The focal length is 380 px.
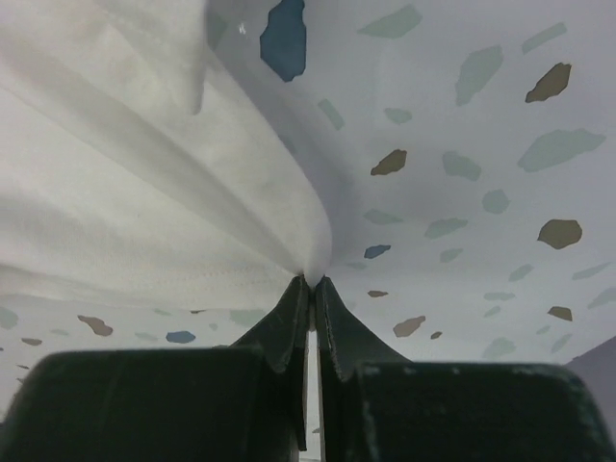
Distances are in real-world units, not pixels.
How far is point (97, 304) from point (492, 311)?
0.613 feet

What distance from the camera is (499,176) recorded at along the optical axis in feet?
0.41

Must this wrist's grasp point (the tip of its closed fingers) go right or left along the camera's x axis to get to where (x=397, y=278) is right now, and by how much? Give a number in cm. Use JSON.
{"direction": "right", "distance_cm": 3.6}

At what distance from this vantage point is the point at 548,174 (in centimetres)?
12.6

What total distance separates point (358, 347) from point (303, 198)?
0.213ft

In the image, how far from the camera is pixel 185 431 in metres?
0.03

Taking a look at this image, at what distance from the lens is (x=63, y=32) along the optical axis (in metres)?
0.10

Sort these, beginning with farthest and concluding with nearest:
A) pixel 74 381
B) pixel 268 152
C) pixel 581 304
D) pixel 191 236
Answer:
1. pixel 581 304
2. pixel 191 236
3. pixel 268 152
4. pixel 74 381

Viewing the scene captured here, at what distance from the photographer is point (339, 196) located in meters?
0.13

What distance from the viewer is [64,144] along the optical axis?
0.384 feet

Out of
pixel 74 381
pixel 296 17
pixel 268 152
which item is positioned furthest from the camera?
pixel 268 152

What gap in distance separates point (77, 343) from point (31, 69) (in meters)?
0.15

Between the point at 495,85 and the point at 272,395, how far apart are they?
10.2cm

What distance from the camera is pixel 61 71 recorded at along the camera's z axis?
0.10m

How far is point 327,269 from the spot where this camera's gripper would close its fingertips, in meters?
0.01

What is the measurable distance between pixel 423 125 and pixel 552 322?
138 mm

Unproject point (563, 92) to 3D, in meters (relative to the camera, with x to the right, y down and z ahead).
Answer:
(0.070, -0.041, 0.106)

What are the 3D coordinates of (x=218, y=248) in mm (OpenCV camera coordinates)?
(-38, 5, 149)

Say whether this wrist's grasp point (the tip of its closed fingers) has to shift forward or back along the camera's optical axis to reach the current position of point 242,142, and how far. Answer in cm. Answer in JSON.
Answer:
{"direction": "back", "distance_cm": 3.2}

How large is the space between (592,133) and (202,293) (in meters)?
0.15

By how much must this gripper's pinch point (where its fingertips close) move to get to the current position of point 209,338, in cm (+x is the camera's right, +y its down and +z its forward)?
(-5.4, 3.5, 4.8)

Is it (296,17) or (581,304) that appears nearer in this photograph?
(296,17)

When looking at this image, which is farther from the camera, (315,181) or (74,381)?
(315,181)

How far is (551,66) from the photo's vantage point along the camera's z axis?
101 mm

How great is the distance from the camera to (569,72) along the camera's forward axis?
0.335 feet

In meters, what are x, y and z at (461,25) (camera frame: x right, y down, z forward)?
(0.037, -0.053, 0.094)

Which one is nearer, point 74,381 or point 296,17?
point 74,381
